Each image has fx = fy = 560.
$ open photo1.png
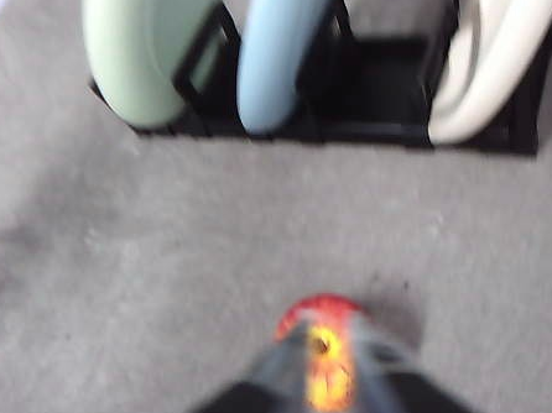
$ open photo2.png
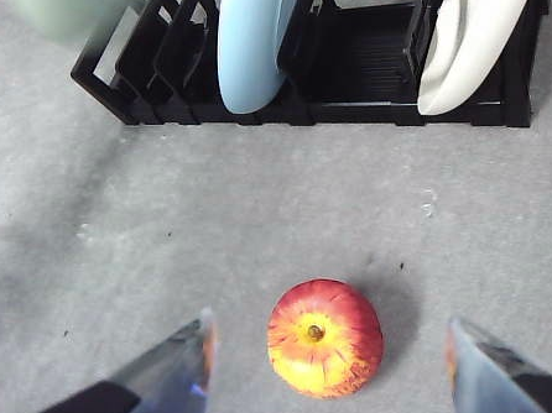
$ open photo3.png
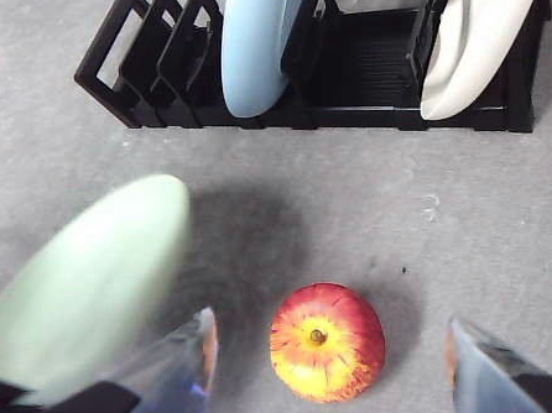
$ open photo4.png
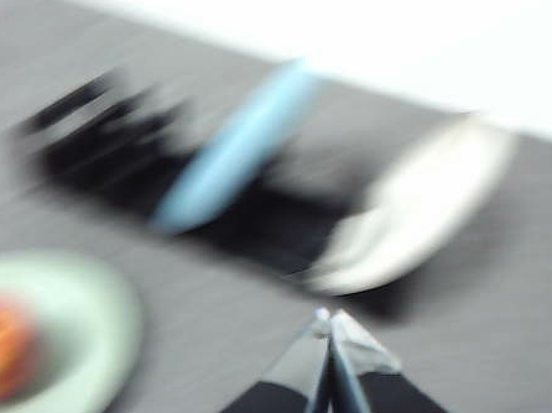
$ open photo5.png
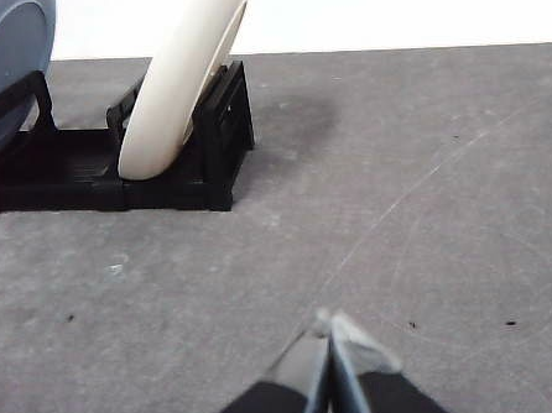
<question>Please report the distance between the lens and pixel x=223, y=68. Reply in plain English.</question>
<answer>Around 430 mm.</answer>
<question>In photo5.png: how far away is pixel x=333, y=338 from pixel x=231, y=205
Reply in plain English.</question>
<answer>Approximately 316 mm.</answer>
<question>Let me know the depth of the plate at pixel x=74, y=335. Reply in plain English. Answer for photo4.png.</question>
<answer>I'd estimate 470 mm.</answer>
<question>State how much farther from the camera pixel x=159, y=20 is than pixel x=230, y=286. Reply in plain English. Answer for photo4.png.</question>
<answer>Estimated 395 mm.</answer>
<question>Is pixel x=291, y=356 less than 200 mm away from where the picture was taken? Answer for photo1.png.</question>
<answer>Yes.</answer>
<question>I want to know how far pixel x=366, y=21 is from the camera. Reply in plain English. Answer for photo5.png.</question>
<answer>Its depth is about 720 mm.</answer>
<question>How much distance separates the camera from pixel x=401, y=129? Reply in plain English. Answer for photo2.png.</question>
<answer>Approximately 438 mm.</answer>
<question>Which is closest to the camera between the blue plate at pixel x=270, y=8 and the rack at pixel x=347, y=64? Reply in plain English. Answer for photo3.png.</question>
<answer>It's the blue plate.</answer>
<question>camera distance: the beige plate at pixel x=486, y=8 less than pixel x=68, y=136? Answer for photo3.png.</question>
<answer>Yes.</answer>
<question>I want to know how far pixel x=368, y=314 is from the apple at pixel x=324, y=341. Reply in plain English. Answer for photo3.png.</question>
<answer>Estimated: 31 mm.</answer>
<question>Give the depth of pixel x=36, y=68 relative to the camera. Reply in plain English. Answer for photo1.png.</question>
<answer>Pixel x=36, y=68 sits about 773 mm away.</answer>
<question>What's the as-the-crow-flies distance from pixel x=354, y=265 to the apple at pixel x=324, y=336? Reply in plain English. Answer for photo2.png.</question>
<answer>Just about 91 mm.</answer>
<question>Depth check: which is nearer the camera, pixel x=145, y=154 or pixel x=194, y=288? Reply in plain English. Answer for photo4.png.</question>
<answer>Pixel x=194, y=288 is closest.</answer>
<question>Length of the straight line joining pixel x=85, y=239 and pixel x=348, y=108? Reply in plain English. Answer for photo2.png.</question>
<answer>That's roughly 277 mm.</answer>
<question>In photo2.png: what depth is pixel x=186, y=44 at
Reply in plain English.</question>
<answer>That's 539 mm.</answer>
